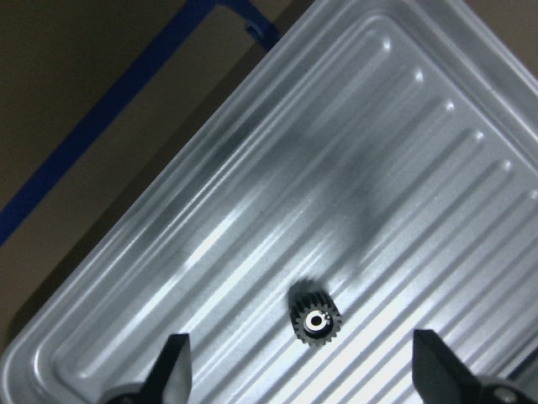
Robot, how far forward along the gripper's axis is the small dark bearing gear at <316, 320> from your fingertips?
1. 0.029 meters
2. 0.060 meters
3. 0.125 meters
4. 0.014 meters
4

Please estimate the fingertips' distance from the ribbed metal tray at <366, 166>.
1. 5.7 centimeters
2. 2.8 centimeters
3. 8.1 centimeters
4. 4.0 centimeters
3

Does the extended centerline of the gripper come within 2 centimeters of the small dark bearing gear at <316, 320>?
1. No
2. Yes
2

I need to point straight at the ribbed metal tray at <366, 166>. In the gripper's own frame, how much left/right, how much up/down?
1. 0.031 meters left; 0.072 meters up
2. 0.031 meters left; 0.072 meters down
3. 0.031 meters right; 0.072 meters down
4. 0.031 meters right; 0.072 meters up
4

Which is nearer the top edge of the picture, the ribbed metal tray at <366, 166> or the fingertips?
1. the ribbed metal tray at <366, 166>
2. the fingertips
1

